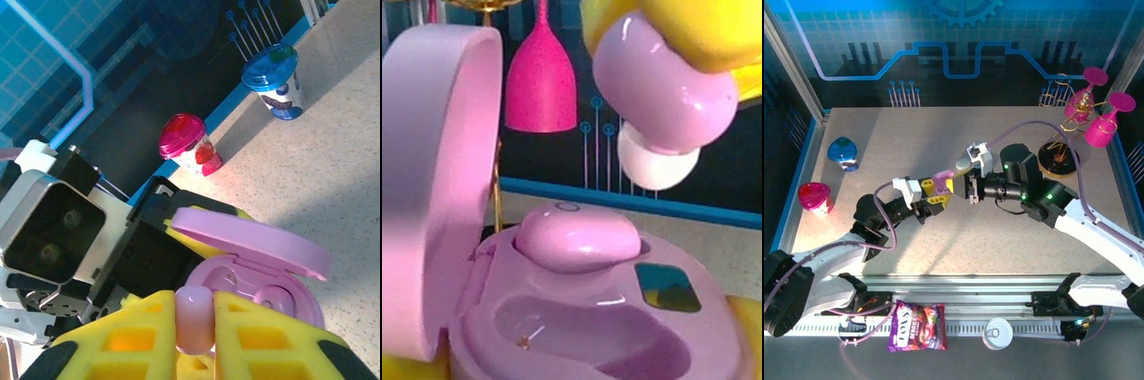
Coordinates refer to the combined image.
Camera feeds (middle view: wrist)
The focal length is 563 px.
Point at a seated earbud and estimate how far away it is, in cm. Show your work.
Position in the image: (577, 236)
Edges: (516, 238), (641, 238)
Size in the image = 641 - 516 = 125 px
True size ~ 2.0 cm
Distance from the camera = focal length * true size / size in the image = 563 * 2.0 / 125 = 9.0 cm
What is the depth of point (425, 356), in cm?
6.0
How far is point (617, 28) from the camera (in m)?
0.075
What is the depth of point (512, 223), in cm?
70.2
